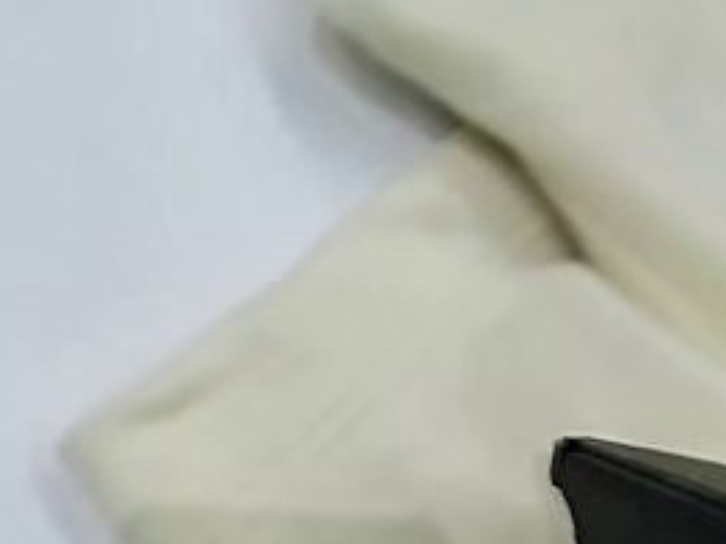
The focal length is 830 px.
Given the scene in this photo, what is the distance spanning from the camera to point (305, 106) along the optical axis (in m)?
0.15

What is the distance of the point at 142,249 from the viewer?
0.12 meters

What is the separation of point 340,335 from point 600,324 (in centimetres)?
3.8

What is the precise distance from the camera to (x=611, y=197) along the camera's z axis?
0.14m

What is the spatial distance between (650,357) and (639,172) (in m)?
0.04

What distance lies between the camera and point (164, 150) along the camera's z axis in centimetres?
13.4

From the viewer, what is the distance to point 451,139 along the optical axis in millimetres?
151

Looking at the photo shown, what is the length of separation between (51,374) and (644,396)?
0.274ft

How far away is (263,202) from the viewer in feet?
0.44

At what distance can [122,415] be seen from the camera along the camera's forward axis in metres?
0.11

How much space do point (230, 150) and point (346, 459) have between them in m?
0.06

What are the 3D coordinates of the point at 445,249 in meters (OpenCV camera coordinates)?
(0.012, -0.003, 0.132)

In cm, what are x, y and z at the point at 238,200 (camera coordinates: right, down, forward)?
(-2.0, -1.1, 13.4)

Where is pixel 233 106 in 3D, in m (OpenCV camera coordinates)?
(-0.021, -0.026, 0.141)

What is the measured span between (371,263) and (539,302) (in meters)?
0.03

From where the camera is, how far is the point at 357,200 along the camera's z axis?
14.1 cm

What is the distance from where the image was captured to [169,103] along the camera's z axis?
138 millimetres
